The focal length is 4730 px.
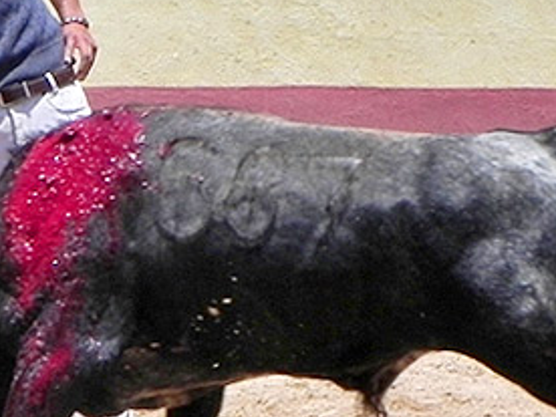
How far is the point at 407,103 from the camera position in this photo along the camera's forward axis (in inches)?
930

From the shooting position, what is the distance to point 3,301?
11.2 meters

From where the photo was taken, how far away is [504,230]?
406 inches

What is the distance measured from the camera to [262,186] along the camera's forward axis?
35.4 ft

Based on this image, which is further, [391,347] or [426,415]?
[426,415]

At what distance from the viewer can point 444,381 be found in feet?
51.7

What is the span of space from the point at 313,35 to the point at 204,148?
1269 centimetres

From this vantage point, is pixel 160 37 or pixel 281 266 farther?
pixel 160 37

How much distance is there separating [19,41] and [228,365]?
152 centimetres

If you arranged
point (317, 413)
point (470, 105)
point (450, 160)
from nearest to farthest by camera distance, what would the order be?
1. point (450, 160)
2. point (317, 413)
3. point (470, 105)

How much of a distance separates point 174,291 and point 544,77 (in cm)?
1279

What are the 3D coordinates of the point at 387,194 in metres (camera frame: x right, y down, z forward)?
(0.24, -0.03, 10.51)

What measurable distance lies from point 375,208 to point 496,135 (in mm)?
368

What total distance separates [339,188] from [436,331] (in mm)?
392

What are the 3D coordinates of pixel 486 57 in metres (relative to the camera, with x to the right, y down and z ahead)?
(1.04, -0.75, 23.63)

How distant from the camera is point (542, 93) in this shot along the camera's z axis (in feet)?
77.3

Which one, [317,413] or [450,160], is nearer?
[450,160]

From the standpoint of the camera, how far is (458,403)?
1521cm

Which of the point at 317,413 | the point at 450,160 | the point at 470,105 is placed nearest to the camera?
the point at 450,160

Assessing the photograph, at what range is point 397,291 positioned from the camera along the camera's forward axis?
34.6ft

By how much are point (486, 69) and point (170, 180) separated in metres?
12.8

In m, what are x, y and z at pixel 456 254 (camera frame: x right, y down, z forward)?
(0.39, 0.10, 10.36)

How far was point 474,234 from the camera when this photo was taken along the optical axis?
10.3 meters
